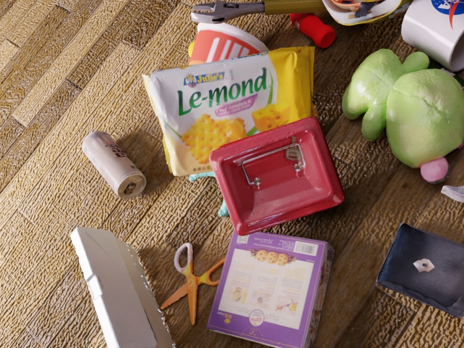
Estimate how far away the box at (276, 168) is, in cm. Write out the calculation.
Endpoints: (222, 195), (332, 158)
Real size ~ 15.9 cm
Apparent size = sqrt((332 - 222)**2 + (195 - 158)**2) = 116 px
Focal length ~ 530 px
Distance from the camera = focal length * real size / apparent size = 530 * 15.9 / 116 = 72.6 cm
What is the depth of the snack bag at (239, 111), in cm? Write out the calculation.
Endpoints: (153, 111), (313, 82)
Real size ~ 23.6 cm
Apparent size = sqrt((313 - 153)**2 + (111 - 82)**2) = 163 px
Distance from the camera = focal length * real size / apparent size = 530 * 23.6 / 163 = 76.7 cm
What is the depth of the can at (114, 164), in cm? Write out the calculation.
Endpoints: (87, 134), (139, 195)
Real size ~ 13.5 cm
Apparent size = sqrt((139 - 87)**2 + (195 - 134)**2) = 80 px
Distance from the camera = focal length * real size / apparent size = 530 * 13.5 / 80 = 89.4 cm
